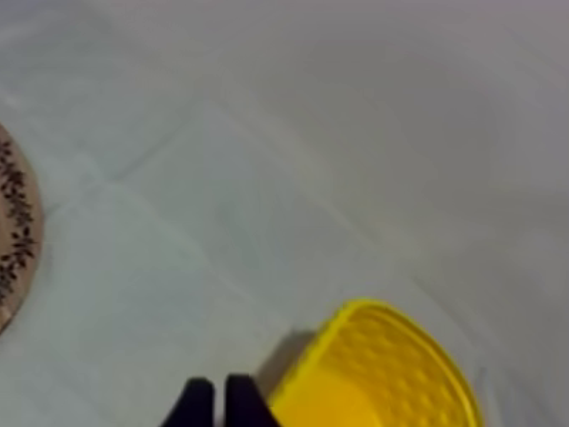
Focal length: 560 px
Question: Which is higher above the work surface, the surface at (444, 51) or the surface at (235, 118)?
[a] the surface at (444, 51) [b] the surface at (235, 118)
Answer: [a]

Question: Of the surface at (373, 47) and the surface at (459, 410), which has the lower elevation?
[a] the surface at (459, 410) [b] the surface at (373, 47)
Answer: [a]

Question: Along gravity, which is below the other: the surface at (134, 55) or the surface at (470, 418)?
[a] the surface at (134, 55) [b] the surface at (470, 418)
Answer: [a]

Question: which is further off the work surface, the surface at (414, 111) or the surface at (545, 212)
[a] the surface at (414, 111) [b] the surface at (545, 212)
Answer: [b]

